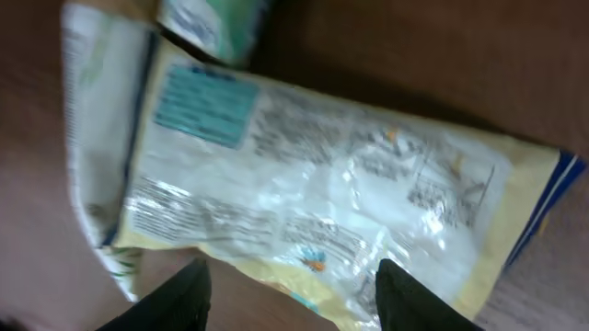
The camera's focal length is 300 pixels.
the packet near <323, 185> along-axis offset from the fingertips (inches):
2.0
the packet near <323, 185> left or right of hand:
right
